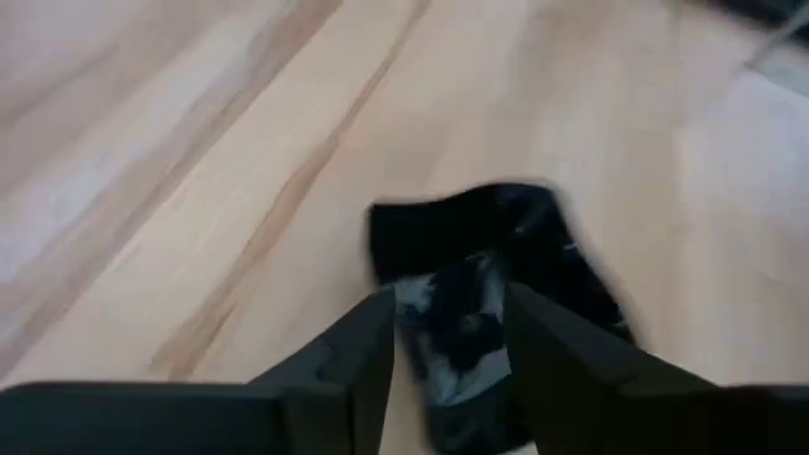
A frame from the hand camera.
does the black cloth at (487, 310) fall within 0.06 m of gripper tips
Answer:
Yes.
